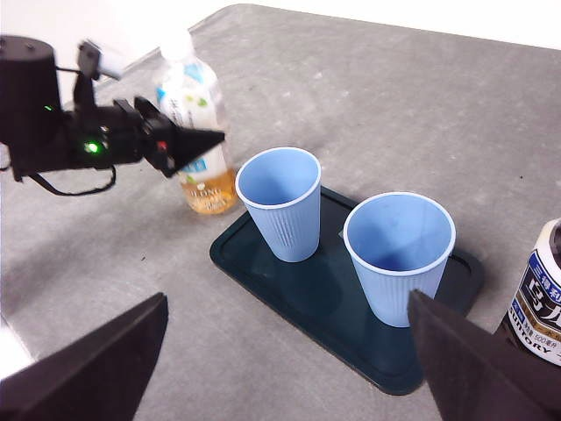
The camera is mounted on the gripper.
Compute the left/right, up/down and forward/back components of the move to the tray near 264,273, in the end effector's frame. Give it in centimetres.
left: 2.6; down: 15.3; forward: 27.9
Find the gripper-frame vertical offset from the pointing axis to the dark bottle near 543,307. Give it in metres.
down: 0.054
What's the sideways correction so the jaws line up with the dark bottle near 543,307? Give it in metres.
right: 0.136
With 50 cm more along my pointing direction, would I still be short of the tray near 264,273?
No.
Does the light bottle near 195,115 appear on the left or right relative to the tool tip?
left
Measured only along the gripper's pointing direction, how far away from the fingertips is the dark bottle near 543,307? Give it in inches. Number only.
2.9
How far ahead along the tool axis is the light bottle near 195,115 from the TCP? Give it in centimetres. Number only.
31.4
